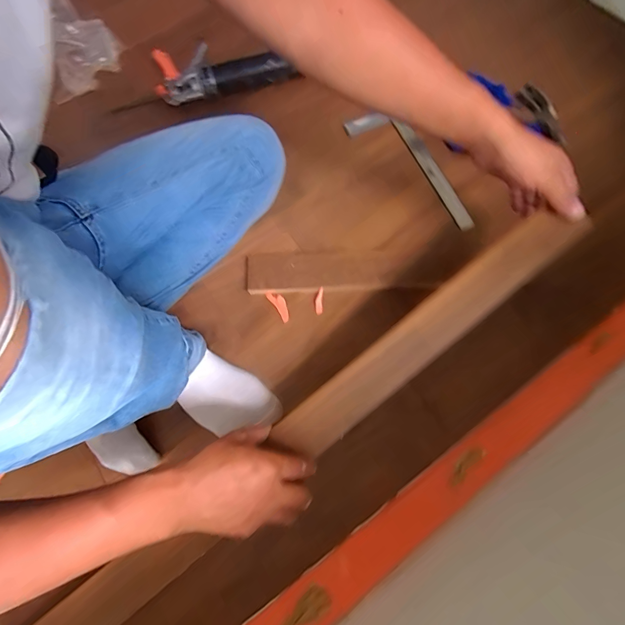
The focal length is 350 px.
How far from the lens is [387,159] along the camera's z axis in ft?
2.220

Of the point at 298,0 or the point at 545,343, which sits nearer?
the point at 298,0

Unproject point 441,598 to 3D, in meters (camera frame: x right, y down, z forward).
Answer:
(0.240, 0.534, 0.645)

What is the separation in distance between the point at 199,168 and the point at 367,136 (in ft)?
1.192

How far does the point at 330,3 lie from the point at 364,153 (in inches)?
15.17

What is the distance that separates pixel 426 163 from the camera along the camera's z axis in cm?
65.0

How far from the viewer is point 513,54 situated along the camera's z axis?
3.115ft

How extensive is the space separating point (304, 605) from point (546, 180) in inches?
23.82

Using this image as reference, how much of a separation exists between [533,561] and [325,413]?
496 millimetres

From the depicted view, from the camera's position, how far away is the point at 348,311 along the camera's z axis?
57.8 cm

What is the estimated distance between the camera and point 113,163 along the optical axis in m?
0.447

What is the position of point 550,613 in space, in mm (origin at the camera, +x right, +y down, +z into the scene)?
(391, 494, 567)

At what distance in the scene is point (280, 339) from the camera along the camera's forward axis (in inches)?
23.68

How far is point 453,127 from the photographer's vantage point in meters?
0.371

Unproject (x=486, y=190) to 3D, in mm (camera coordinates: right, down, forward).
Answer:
(361, -253, 718)

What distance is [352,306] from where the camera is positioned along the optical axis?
1.892 ft

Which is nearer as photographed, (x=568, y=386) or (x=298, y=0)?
(x=298, y=0)

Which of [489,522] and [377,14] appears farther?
[489,522]

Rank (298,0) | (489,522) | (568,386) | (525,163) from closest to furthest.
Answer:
(298,0)
(525,163)
(568,386)
(489,522)

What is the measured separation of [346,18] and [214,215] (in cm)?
29.7

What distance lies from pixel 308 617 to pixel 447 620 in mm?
345

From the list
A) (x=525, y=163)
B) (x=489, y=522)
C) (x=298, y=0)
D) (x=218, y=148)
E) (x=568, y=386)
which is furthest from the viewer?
(x=489, y=522)

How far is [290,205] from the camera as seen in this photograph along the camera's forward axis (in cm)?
64.6
